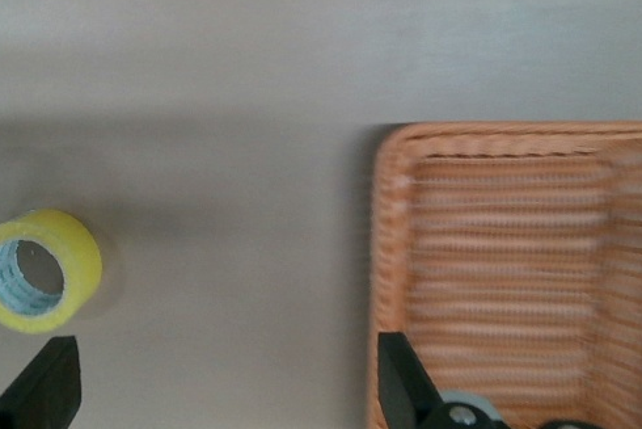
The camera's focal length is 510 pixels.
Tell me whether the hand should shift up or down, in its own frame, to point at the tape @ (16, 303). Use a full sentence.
To aim directly at the tape @ (16, 303), the end effector must shift, in its own frame, down.
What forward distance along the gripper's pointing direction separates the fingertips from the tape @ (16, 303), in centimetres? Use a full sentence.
The forward offset of the tape @ (16, 303) from the gripper's fingertips along the tool axis is 30.1 cm.
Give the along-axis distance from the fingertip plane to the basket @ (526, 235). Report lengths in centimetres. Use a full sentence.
The axial distance from the jaws to the basket @ (526, 235) is 28.9 cm.
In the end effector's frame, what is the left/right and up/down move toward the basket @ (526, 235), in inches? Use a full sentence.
The in-plane displacement from the gripper axis to the basket @ (526, 235) amounts to 10.0 in to the right and 1.7 in down.
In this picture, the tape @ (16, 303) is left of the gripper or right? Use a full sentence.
Horizontally, the tape @ (16, 303) is offset from the gripper to the left.
